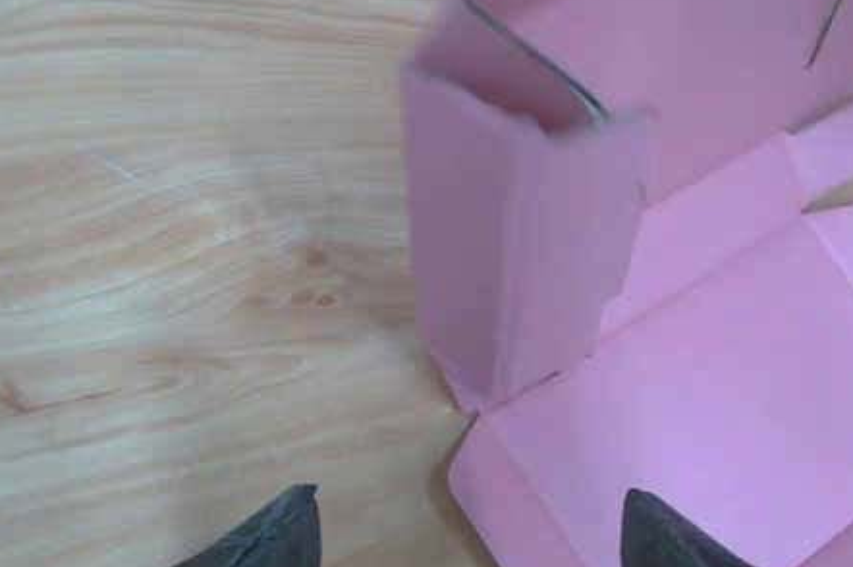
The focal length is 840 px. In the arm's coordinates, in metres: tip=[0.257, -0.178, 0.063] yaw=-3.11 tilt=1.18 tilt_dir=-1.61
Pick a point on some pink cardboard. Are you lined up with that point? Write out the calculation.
Pink cardboard: at (709, 344)
Where the gripper would land if lowered vertically: (428, 544)
Offset right in the image ≈ 0.076 m
Offset up in the image ≈ 0.057 m
Image right, in the arm's axes = (cos(yaw), sin(yaw)) = (cos(-3.11), sin(-3.11)) = (-1.000, -0.032)
Image up, in the arm's axes = (-sin(yaw), cos(yaw)) = (0.032, -1.000)
Move = offset right × image right + offset up × image up = 0.076 × (-1.000, -0.032) + 0.057 × (0.032, -1.000) = (-0.074, -0.059) m
Goal = tip + move = (0.257, -0.178) + (-0.074, -0.059) = (0.183, -0.237) m
Distance to move = √((-0.074)² + (-0.059)²) = 0.095 m
Lined up (within 0.02 m)? 0.095 ≥ 0.02, so no
